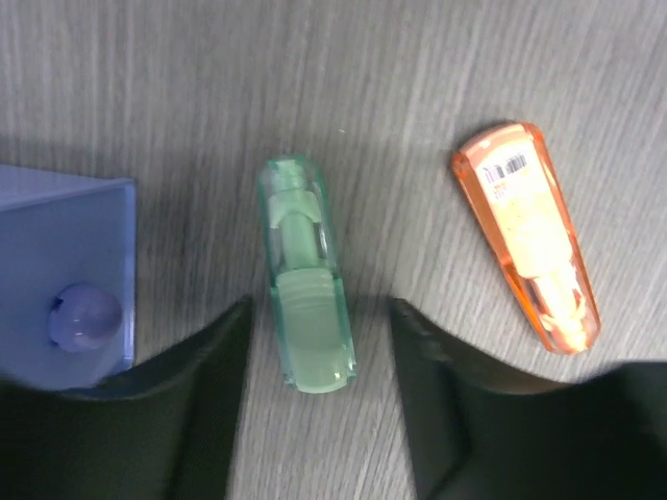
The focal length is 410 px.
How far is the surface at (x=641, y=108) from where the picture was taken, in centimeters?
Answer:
12.9
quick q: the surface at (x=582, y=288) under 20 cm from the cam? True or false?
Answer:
true
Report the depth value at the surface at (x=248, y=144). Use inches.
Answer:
5.4
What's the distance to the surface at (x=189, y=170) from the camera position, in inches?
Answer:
5.5
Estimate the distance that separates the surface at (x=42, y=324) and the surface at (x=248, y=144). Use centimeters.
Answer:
7.9
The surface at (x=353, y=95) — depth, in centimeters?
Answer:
13.1
